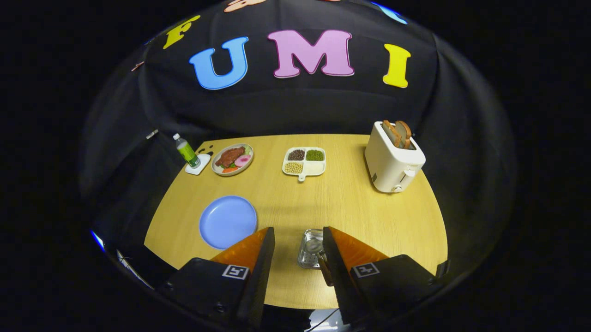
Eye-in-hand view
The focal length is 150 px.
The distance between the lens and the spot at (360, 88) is 554 mm.
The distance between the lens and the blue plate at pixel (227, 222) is 403 mm.
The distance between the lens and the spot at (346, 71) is 491 mm.
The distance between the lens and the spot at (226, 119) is 727 mm.
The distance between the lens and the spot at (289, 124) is 752 mm.
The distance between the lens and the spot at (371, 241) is 328 mm.
